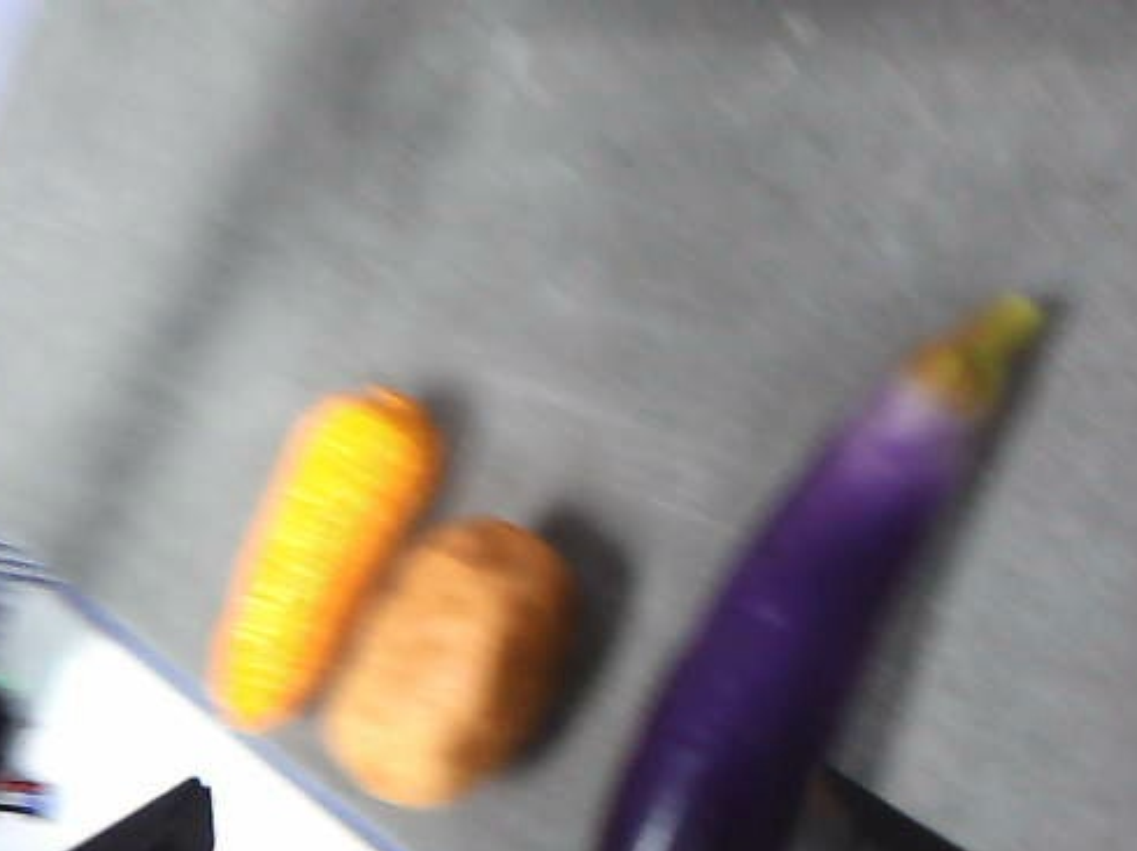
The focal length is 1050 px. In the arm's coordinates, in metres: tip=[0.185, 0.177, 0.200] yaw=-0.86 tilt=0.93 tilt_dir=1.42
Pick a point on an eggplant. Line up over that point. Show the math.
Eggplant: at (747, 714)
Spot straight below the gripper: (993, 837)
Error right in the picture ≈ -0.038 m
Error up in the picture ≈ 0.028 m
Picture right, in the arm's axes = (cos(yaw), sin(yaw)) = (cos(-0.86), sin(-0.86)) = (0.652, -0.758)
Picture up, in the arm's axes = (-sin(yaw), cos(yaw)) = (0.758, 0.652)
Move = error right * picture right + error up * picture up = -0.038 * (0.652, -0.758) + 0.028 * (0.758, 0.652) = (-0.004, 0.047) m
Goal = tip + move = (0.185, 0.177) + (-0.004, 0.047) = (0.181, 0.224) m
Length of the move = sqrt((-0.004)^2 + 0.047^2) = 0.047 m
Lined up before moving (within 0.02 m)? 0.047 >= 0.02, so no
